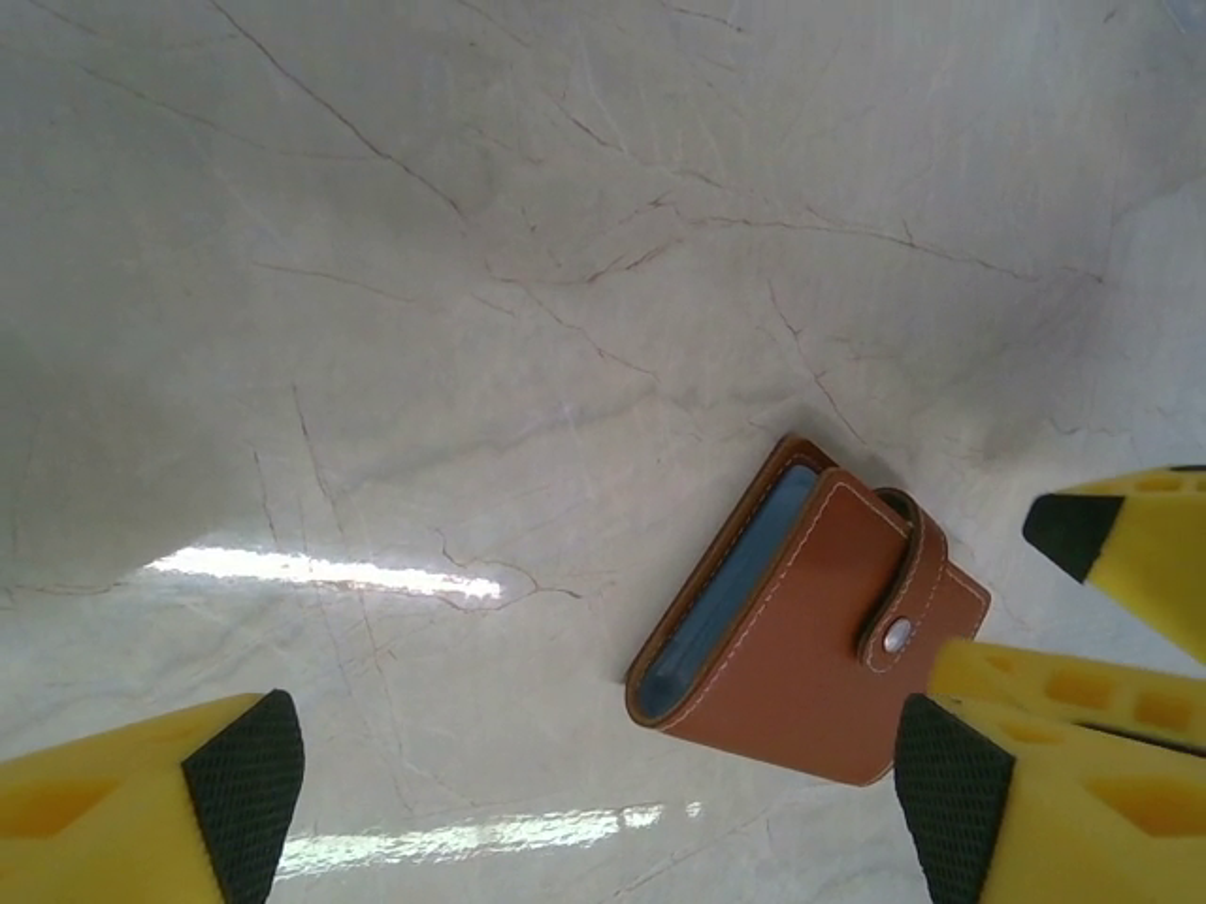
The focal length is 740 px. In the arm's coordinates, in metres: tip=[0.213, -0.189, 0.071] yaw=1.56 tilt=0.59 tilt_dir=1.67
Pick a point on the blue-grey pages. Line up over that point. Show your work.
Blue-grey pages: at (726, 611)
Spot straight below the gripper: (426, 548)
Offset right in the image ≈ 0.062 m
Offset up in the image ≈ -0.028 m
Image right, in the arm's axes = (cos(yaw), sin(yaw)) = (cos(1.56), sin(1.56)) = (0.011, 1.000)
Image up, in the arm's axes = (-sin(yaw), cos(yaw)) = (-1.000, 0.011)
Move = offset right × image right + offset up × image up = 0.062 × (0.011, 1.000) + (-0.028) × (-1.000, 0.011) = (0.029, 0.062) m
Target = tip + move = (0.213, -0.189) + (0.029, 0.062) = (0.242, -0.127) m
Distance to move = √(0.029² + 0.062²) = 0.068 m
Already lined up (within 0.02 m)? 0.068 ≥ 0.02, so no
